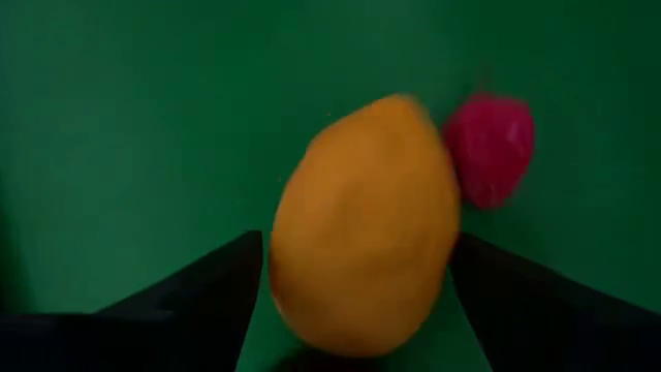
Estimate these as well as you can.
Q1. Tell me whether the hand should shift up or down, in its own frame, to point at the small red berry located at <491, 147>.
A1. up

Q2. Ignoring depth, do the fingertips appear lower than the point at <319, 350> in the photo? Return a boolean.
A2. false

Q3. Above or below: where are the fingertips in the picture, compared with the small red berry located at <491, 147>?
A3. below

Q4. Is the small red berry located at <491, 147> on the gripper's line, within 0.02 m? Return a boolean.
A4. false

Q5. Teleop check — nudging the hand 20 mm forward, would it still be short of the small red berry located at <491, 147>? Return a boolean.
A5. false

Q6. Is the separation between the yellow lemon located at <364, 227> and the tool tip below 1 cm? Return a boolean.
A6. false

